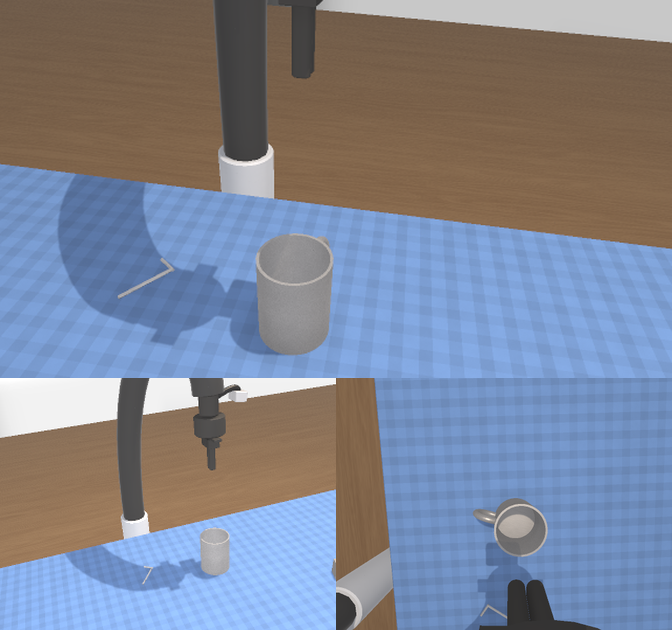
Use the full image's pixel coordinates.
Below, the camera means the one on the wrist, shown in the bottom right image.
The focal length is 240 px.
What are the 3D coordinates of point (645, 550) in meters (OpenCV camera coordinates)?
(0.271, 0.090, 0.457)

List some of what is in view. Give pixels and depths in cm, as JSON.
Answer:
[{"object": "hex key", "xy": [494, 609], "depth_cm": 45.6}, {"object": "mug", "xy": [516, 526], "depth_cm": 44.0}]

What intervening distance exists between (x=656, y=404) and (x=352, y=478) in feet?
4.493

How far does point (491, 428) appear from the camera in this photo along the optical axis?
424 millimetres

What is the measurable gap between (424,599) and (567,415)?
0.430m

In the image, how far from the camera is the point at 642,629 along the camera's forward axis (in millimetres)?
474

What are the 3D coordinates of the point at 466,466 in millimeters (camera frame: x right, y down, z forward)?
(-67, -68, 429)

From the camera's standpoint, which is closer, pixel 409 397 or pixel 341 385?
pixel 409 397

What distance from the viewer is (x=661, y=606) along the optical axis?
470 millimetres

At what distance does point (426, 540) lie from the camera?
44.1cm

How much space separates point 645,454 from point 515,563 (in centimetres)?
31.3

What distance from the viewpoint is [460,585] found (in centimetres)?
45.2

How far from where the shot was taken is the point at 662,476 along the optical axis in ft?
1.452

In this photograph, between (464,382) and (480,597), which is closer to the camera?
(464,382)

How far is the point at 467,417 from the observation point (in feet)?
1.380

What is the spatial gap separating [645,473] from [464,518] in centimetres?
34.2

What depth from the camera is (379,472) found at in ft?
4.167

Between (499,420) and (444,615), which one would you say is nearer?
(499,420)
